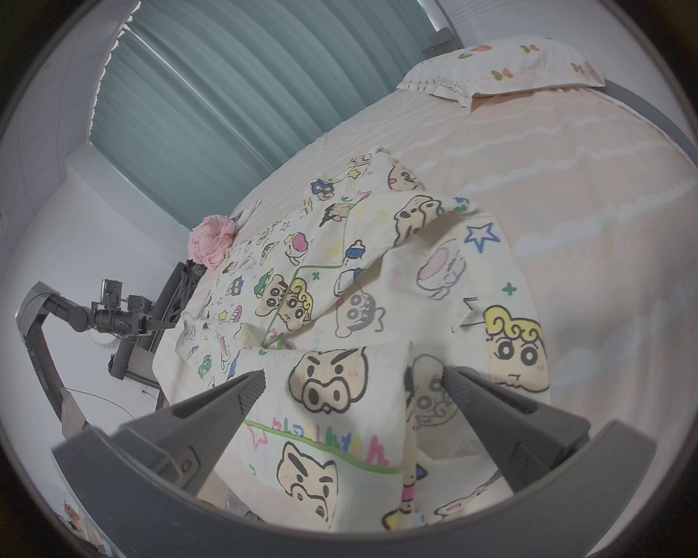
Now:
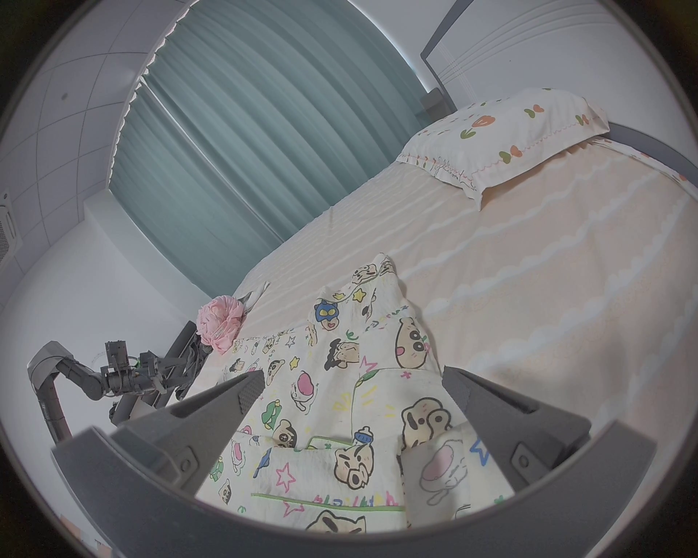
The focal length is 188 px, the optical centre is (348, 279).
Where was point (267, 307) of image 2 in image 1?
[260, 217]
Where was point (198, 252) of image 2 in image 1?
[185, 190]
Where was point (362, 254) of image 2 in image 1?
[357, 152]
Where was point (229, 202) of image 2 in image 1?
[217, 133]
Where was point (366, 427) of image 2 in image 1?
[360, 241]
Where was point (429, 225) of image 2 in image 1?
[423, 124]
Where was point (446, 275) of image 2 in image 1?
[435, 149]
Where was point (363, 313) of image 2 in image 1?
[357, 185]
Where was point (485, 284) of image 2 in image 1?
[468, 150]
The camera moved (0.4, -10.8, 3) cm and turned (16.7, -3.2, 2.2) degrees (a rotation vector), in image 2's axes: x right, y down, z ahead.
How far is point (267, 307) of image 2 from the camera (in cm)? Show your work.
In image 1: (260, 217)
Lens distortion: too large to triangulate
Depth by eye ≈ 56.5 cm
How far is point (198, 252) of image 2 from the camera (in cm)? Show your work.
In image 1: (185, 190)
Lens distortion: too large to triangulate
Depth by eye ≈ 181.2 cm
